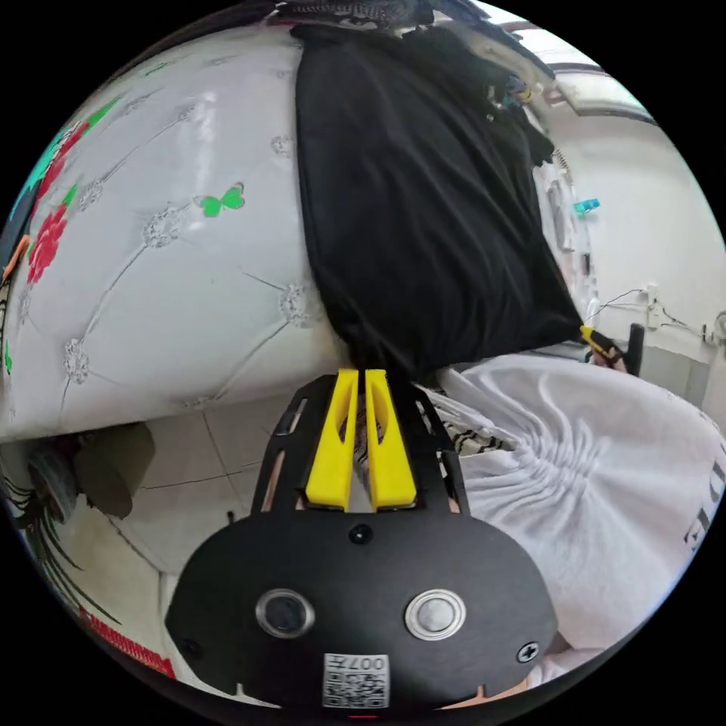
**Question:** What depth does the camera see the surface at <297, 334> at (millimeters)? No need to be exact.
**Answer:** Estimated at 150 mm.

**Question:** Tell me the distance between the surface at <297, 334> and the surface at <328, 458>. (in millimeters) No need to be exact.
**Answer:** Roughly 104 mm.

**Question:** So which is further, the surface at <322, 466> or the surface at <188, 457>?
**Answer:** The surface at <188, 457>, I'd say.

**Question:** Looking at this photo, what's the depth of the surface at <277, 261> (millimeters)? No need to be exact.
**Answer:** 131 mm.

